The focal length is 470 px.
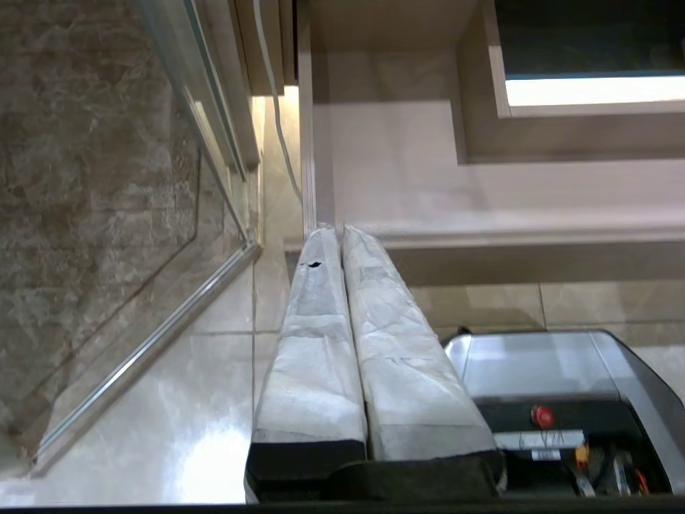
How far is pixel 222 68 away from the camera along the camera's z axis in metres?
0.63

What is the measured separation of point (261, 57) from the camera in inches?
26.76

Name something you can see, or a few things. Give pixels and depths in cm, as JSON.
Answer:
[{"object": "drawer", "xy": [483, 208], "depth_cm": 70.5}]

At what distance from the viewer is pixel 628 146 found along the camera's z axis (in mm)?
726

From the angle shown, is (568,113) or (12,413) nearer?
(568,113)

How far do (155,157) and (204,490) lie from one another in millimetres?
656

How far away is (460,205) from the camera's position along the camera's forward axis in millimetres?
702

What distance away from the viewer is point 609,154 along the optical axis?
74.0 cm

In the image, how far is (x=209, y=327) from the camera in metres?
0.85

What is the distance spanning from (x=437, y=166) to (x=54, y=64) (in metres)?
0.87

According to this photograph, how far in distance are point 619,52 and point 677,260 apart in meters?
0.44

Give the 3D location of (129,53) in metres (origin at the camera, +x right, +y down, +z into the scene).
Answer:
(-0.476, -0.450, 0.975)

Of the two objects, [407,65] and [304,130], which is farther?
[407,65]

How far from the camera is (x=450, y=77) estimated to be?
29.75 inches

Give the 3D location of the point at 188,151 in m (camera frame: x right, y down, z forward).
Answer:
(-0.328, -0.220, 0.938)

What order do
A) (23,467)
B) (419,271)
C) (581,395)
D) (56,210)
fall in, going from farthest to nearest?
(56,210), (23,467), (581,395), (419,271)

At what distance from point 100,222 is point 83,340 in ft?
0.77

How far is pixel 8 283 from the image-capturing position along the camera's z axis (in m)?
0.82
